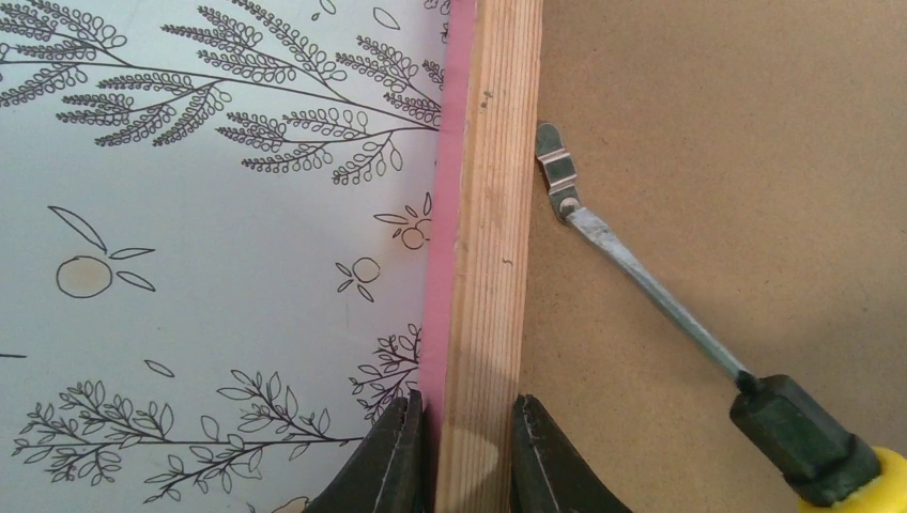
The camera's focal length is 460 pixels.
- If a scanner swept across the photo starting from its right edge, which would it reach first, the small metal clip at (552, 155) or the screwdriver at (845, 476)?
- the screwdriver
- To wedge a folded napkin into the gap between the small metal clip at (552, 155) and the screwdriver at (845, 476), which side of the screwdriver at (845, 476) should it go against, from the camera's view: right or left?
- left
- Were the photo printed and hung upside down on a wall, which of the small metal clip at (552, 155) or the screwdriver at (845, 476) would be seen nearer the ceiling?
- the screwdriver
